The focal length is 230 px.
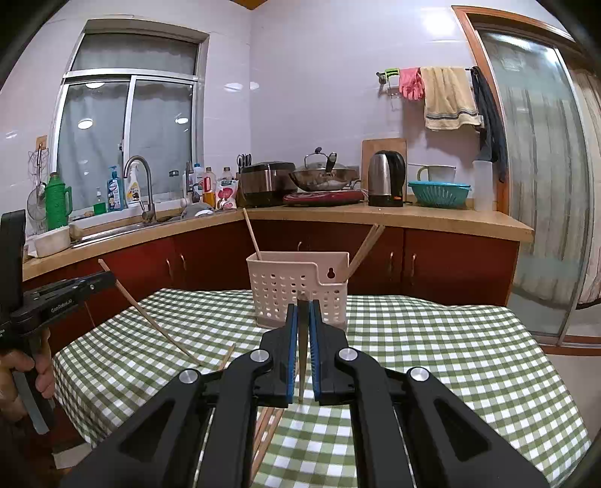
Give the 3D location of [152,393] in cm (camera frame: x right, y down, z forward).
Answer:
(-23.3, 21.8, 25.0)

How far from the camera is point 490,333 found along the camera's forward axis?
1.073 feet

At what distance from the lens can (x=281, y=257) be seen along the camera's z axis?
1.506 ft

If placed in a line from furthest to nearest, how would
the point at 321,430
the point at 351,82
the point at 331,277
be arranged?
1. the point at 351,82
2. the point at 331,277
3. the point at 321,430

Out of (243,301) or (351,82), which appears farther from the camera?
(351,82)

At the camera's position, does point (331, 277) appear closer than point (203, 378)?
No

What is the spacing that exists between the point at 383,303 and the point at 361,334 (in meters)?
0.142

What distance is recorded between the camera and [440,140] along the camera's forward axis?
918 millimetres

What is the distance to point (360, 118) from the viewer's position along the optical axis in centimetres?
114.4

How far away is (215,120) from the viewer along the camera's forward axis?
1403mm

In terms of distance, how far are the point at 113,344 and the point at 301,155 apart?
1.449m

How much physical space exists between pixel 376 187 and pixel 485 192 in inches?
18.61

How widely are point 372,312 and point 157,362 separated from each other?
451 mm

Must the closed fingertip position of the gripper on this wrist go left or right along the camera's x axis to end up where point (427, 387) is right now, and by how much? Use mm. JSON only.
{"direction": "right", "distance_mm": 37}

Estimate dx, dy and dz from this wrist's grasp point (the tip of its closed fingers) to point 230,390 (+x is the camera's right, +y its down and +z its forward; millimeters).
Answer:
(-22, 4, -72)

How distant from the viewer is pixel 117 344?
1.159ft

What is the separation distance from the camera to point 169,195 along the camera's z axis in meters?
1.349

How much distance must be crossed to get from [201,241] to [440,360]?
2.966 ft

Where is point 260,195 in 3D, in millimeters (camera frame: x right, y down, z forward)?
(-212, -290, 1128)

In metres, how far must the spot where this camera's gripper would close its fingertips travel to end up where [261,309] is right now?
0.334

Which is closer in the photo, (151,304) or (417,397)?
(417,397)

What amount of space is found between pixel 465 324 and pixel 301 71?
1.714 metres

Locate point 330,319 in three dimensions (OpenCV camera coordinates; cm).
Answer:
(5.1, 12.2, 41.3)

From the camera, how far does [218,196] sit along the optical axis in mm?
1270

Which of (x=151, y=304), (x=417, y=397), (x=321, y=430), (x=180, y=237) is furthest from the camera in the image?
(x=180, y=237)

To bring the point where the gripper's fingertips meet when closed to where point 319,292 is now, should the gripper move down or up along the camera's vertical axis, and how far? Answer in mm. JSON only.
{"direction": "down", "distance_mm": 32}

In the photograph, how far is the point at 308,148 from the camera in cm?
140.3
